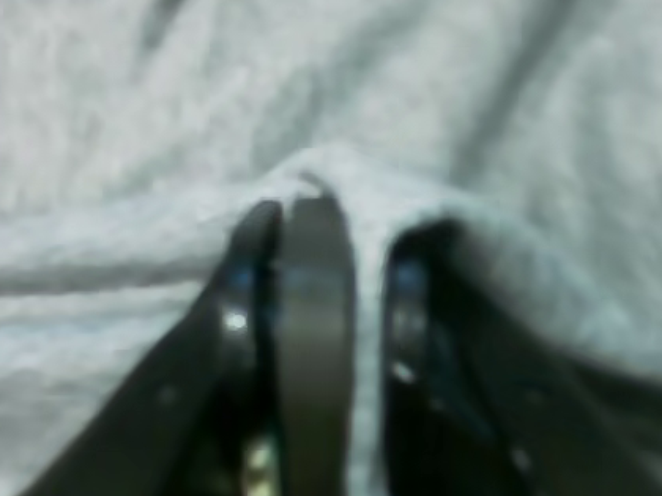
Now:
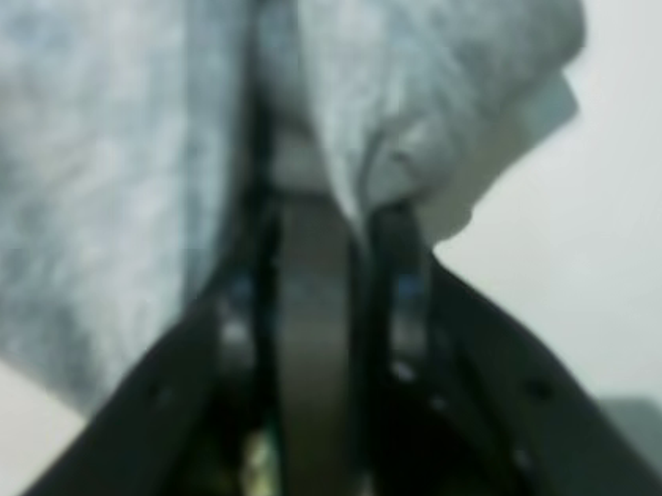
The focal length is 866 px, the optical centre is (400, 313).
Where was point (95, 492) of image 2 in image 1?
on the gripper
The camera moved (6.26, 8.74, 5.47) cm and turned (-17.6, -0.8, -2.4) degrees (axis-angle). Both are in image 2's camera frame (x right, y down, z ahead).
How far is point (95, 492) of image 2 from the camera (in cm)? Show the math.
Match in image 1: it moves with the camera, so can't triangulate
Depth by eye ≈ 7.2 cm
